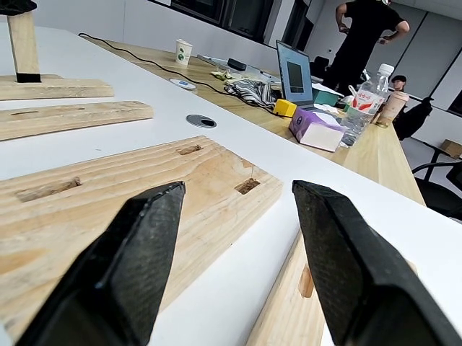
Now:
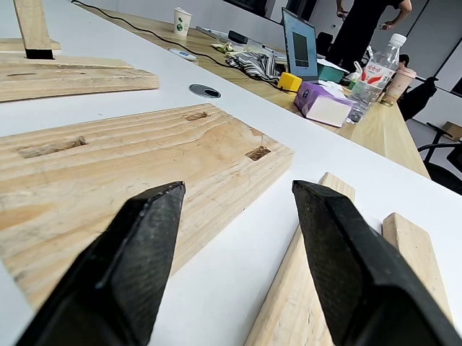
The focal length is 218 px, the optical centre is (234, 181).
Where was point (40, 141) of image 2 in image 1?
[37, 183]
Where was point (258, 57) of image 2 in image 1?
[255, 84]
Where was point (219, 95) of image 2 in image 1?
[214, 124]
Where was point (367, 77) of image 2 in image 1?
[358, 104]
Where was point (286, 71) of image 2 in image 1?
[281, 97]
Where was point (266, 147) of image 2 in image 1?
[255, 179]
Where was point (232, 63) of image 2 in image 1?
[229, 90]
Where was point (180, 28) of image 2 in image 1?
[181, 58]
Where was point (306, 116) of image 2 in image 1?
[300, 141]
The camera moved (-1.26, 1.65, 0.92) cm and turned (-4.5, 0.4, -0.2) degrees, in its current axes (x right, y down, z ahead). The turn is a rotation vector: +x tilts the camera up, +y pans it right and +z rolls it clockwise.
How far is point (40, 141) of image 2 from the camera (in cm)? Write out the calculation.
Same point in image 1: (37, 183)
Lens distortion: small
With the camera's turn undone = (37, 183) rotated by (4.5, -0.4, 0.2) degrees = (34, 165)
Shift in y = 165 - 141 = 24 px
Pixels from centre = 165 - 181 = -16 px
Depth = (focal length * move down - pixels from centre * move ahead) / shift = (218 * 1.65 - (-16) * 0.92) / 24 = (359.7 - (-14.72)) / 24 = 374.42 / 24 = 15.6 cm
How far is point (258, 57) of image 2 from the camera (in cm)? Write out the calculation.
Same point in image 1: (255, 84)
Lens distortion: small
With the camera's turn undone = (255, 84) rotated by (4.5, -0.4, 0.2) degrees = (255, 63)
Shift in y = 63 - 57 = 6 px, too small to triangulate
Depth by eye: about 78.4 cm
